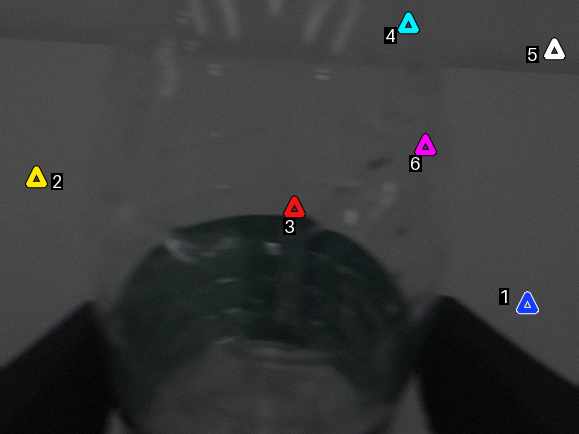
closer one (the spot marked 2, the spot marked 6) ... the spot marked 2
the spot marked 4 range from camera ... 41 cm
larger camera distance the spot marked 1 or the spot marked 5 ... the spot marked 5
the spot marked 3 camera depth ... 27 cm
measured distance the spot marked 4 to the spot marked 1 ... 25 cm
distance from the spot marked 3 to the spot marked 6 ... 9 cm
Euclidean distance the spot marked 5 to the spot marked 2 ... 36 cm
